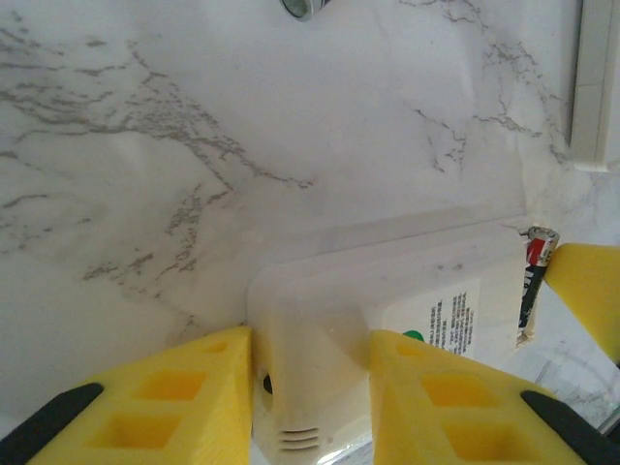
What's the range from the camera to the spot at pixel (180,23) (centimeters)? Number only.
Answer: 7.0
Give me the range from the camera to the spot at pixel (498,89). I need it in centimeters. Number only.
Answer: 13.0
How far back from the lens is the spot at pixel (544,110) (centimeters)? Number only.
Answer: 15.0
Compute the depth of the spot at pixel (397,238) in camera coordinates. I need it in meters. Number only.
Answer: 0.116
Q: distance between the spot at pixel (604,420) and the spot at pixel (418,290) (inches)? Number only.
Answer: 12.3
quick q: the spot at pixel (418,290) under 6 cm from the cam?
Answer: No.
